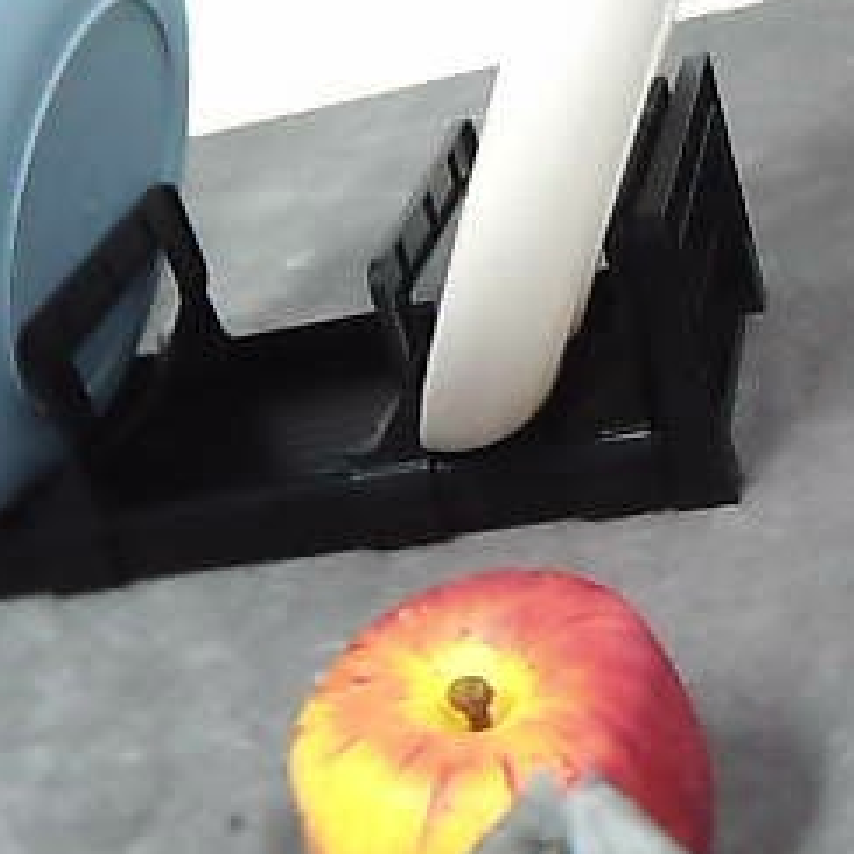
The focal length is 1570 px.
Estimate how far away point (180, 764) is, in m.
0.370
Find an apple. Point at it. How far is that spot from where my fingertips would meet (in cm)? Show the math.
Where the fingertips would meet: pixel (565, 828), depth ≈ 13.4 cm
Apple: pixel (474, 743), depth ≈ 24.9 cm
Forward = object depth - fingertip depth = 24.9 - 13.4 = 11.5 cm
Right of the fingertips ≈ -1.5 cm
Down from the fingertips ≈ 0.9 cm
Straight-line distance = sqrt(forward^2 + right^2 + down^2) = sqrt(11.5^2 + (-1.5)^2 + 0.9^2) = 11.6 cm
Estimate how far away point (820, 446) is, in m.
0.407
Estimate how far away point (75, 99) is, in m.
0.406
